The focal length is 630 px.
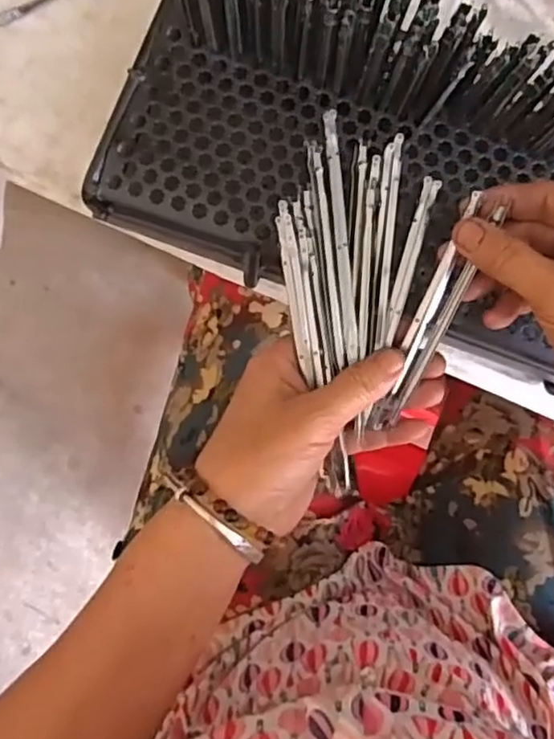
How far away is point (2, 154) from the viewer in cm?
39.7

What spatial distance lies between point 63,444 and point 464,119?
825 mm

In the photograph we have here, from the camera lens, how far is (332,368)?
31.8 cm

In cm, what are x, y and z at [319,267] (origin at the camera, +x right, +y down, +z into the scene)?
(2.3, -5.3, 31.4)

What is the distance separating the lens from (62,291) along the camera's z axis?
3.321ft

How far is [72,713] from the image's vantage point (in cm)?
29.7

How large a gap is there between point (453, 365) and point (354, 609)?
178mm

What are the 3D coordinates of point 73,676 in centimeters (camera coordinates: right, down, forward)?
(-8.5, 13.0, 29.9)

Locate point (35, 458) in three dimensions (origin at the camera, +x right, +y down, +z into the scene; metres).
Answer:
(-0.349, 0.123, 1.006)

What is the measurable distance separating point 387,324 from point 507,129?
5.00 inches

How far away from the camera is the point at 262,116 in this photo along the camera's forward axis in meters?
0.326

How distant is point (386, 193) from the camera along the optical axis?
1.027 feet

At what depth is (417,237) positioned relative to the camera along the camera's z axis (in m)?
0.315

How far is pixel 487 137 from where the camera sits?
0.326m

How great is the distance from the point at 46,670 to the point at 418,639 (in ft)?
0.731

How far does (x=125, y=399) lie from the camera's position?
981 mm
